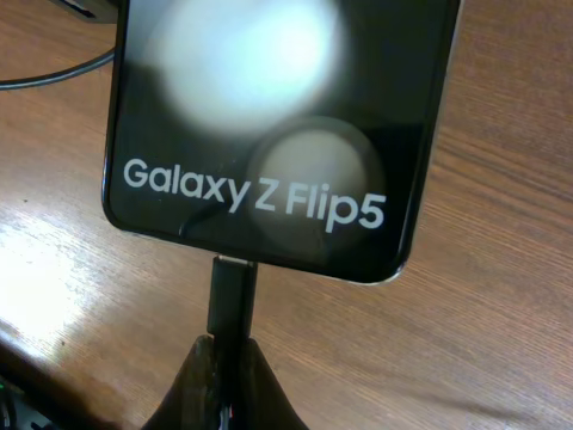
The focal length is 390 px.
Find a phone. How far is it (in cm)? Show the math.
Pixel: (277, 93)
Edge pixels: (109, 111), (433, 144)
Span in pixels = sqrt((433 - 109)**2 + (144 - 111)**2) = 326 px
Real span ~ 6.6 cm
Distance = focal length * real span / span in pixels = 390 * 6.6 / 326 = 7.9 cm
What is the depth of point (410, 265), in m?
0.290
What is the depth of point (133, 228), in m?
0.090
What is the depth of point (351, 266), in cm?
7.7
